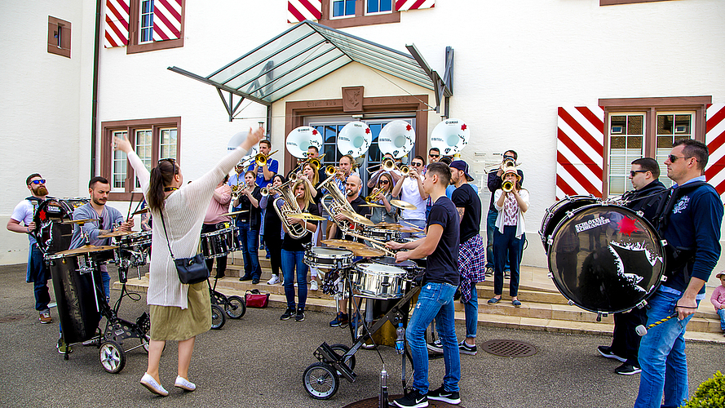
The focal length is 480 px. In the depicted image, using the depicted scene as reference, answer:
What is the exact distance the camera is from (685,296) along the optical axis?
118 inches

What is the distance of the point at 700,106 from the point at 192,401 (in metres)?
8.40

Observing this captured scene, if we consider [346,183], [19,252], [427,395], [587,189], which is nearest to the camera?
[427,395]

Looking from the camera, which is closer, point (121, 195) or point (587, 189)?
point (587, 189)

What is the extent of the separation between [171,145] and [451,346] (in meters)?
9.57

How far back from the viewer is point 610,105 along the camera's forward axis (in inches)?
316

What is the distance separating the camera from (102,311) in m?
4.69

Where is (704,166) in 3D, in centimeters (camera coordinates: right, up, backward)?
(224, 24, -314)

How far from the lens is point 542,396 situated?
12.8ft

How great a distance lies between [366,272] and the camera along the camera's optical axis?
374cm

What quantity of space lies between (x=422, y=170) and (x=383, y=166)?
61 centimetres

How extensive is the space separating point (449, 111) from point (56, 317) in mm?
7019

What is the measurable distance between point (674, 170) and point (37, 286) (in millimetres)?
7026

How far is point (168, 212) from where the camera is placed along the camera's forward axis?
12.2ft

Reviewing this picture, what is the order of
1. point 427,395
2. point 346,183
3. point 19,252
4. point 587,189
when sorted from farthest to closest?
point 19,252, point 587,189, point 346,183, point 427,395

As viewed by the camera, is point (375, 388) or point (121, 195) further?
point (121, 195)

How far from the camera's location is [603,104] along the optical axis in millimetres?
8047

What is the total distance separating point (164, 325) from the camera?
379cm

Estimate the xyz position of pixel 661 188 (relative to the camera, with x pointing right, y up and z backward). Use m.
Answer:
(2.34, 0.12, -3.75)

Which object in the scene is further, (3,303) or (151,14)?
(151,14)

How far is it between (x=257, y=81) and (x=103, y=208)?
4.49 meters

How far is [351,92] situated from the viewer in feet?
31.3

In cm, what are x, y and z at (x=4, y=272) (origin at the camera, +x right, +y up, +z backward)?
(-739, -141, -989)
